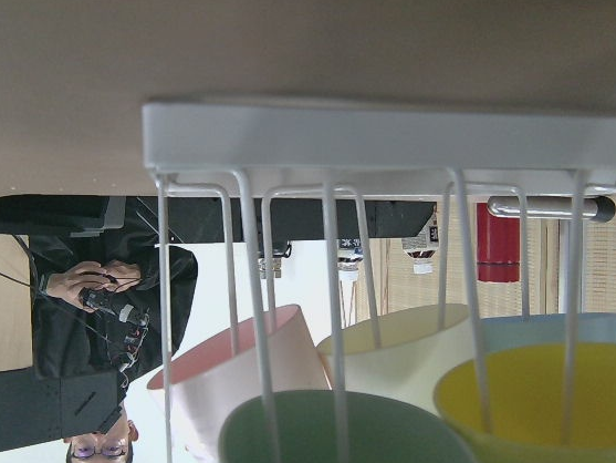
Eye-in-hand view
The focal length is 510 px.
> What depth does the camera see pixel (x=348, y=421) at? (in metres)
0.171 metres
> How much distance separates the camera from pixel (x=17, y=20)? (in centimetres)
7.1 centimetres
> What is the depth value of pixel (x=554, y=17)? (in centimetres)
7.5 centimetres
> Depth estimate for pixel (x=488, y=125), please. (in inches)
5.2 inches
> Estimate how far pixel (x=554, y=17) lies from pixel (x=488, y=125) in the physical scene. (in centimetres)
5.9 centimetres
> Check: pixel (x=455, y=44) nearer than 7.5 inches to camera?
yes
